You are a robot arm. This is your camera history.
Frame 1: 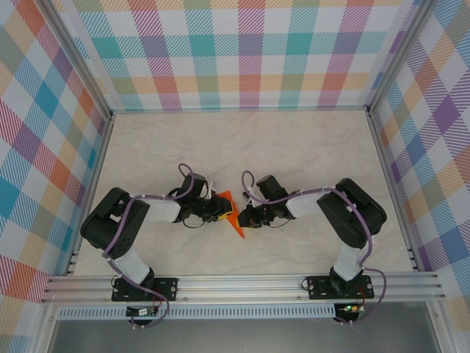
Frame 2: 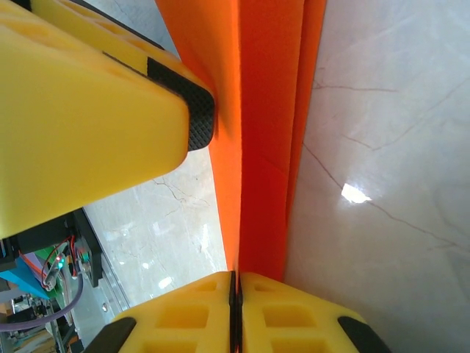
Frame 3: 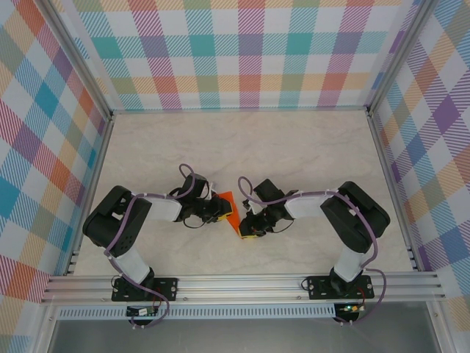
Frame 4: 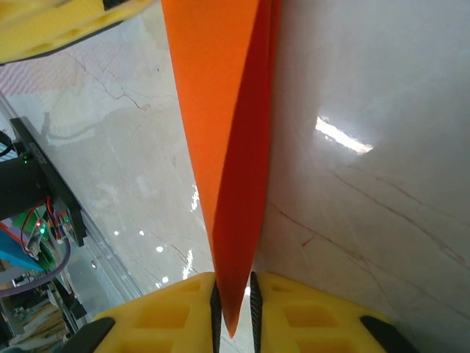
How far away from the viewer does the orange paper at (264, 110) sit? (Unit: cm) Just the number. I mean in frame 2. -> 7.1
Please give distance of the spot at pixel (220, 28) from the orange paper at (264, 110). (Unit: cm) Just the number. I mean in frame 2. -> 2.6
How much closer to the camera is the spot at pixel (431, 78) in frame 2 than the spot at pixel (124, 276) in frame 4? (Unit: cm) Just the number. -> 19.7
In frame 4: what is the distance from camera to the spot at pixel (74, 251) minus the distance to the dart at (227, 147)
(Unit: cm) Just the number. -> 35.2
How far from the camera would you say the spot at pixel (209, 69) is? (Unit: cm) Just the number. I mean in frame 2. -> 8.5
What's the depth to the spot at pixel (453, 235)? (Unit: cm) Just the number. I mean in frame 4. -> 4.7
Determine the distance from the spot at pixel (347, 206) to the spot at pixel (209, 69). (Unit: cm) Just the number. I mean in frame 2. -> 5.4
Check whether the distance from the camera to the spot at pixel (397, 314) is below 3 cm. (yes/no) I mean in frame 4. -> No
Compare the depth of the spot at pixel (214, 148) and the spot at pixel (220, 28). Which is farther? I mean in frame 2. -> spot at pixel (214, 148)
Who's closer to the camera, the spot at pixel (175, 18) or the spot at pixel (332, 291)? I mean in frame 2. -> spot at pixel (332, 291)
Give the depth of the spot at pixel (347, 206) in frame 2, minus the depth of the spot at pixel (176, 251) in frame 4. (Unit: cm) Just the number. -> -7.1
